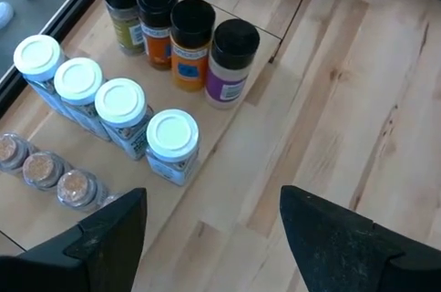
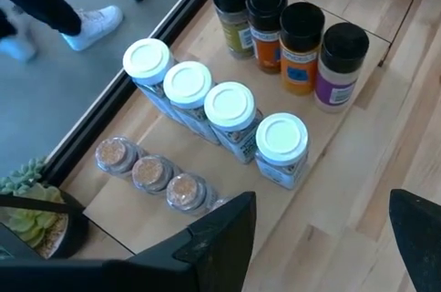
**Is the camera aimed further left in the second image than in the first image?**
yes

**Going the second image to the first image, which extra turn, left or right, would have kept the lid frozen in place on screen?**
left

